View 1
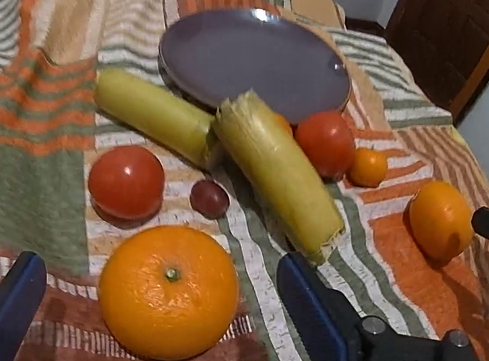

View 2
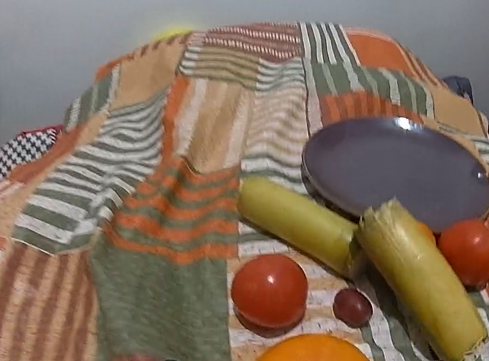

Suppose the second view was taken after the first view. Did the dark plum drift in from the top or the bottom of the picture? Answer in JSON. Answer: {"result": "the top"}
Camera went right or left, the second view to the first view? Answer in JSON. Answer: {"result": "right"}
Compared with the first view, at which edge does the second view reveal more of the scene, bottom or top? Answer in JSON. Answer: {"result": "top"}
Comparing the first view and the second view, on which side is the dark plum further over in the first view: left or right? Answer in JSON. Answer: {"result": "left"}
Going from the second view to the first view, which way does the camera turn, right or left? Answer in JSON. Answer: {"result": "right"}
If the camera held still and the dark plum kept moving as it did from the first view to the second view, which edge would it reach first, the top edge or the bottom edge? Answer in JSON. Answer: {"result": "the bottom edge"}
